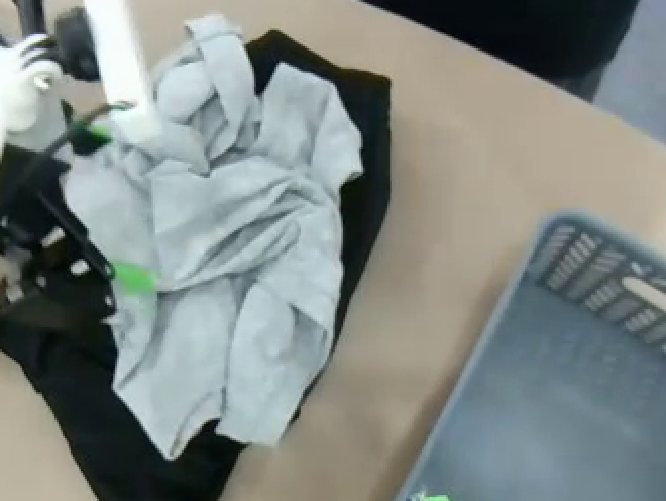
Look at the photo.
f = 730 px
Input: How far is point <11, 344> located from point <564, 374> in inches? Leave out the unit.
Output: 15.9
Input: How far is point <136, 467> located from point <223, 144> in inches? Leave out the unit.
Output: 9.1
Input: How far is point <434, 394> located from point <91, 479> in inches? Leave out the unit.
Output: 9.9
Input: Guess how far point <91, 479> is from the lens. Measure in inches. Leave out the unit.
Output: 18.9
